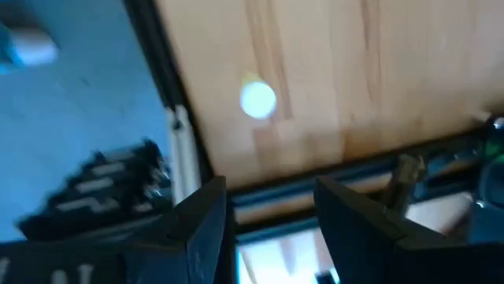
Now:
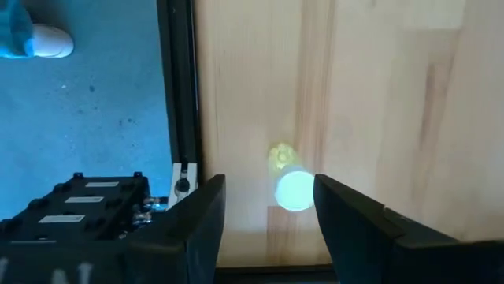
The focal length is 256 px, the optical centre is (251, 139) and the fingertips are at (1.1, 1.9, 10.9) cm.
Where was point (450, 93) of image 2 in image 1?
[382, 7]
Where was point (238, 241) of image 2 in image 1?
[234, 162]
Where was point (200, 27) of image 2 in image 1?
out of view
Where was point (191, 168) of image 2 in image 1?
[180, 110]
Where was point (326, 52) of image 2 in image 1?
out of view
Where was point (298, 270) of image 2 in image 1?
[293, 178]
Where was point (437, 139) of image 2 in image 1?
[380, 42]
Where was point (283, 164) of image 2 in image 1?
[250, 83]
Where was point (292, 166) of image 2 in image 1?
[258, 83]
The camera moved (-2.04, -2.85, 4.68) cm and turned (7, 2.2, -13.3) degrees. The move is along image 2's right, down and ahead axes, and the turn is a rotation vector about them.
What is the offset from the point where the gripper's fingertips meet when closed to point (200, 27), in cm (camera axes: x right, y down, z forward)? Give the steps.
Same point in image 1: out of view, so can't triangulate
Depth: about 18.9 cm
Right of the camera = (x - centre x) * depth / focal length = (200 - 251) * 18.9 / 256 = -3.8 cm
Down from the camera = (y - centre y) * depth / focal length = (27 - 139) * 18.9 / 256 = -8.3 cm
Offset = (right, down, depth) - fingertips = (-3.8, -8.3, 18.9) - (1.1, 1.9, 10.9) = (-4.9, -10.2, 8.0) cm
Between the fingers? no
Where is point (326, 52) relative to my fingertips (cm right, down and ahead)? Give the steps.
Same point in image 1: out of view, so can't triangulate
Depth: about 19.3 cm
Right of the camera = (x - centre x) * depth / focal length = (326 - 251) * 19.3 / 256 = 5.7 cm
Down from the camera = (y - centre y) * depth / focal length = (52 - 139) * 19.3 / 256 = -6.6 cm
Offset = (right, down, depth) - fingertips = (5.7, -6.6, 19.3) - (1.1, 1.9, 10.9) = (4.6, -8.5, 8.4) cm
Between the fingers? no
